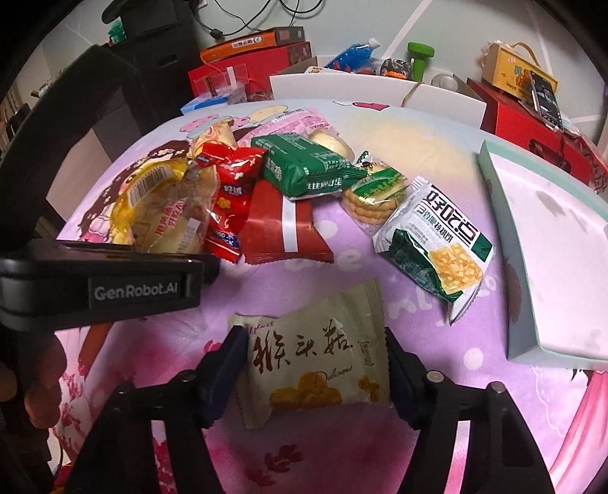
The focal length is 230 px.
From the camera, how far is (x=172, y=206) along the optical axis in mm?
116

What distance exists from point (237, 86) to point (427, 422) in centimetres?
66.8

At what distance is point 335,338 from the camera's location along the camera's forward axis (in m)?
0.102

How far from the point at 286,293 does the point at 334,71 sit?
536 millimetres

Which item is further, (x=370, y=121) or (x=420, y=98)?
(x=420, y=98)

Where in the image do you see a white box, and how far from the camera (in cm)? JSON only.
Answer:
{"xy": [334, 87], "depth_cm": 32.4}

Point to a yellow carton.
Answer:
(512, 72)

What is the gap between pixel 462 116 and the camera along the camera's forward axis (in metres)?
0.279

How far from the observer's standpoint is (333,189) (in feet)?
0.485

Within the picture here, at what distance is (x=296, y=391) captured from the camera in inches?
3.68

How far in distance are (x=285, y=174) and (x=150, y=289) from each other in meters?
0.099

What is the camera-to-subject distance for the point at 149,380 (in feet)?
0.376

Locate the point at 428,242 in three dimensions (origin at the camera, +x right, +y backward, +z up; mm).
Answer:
(65, -114, 14)

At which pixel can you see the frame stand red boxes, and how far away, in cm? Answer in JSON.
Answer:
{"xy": [243, 72], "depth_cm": 41.6}

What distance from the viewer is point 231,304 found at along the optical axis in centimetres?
14.0

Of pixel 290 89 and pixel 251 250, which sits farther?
pixel 290 89

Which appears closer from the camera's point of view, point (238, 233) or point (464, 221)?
point (464, 221)

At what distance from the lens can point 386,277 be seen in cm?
13.8

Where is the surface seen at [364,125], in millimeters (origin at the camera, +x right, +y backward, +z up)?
(70, -245, 177)

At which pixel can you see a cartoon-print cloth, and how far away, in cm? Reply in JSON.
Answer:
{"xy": [436, 125], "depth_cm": 24.7}

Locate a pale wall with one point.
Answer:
(342, 22)

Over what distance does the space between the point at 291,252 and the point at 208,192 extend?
0.070 metres
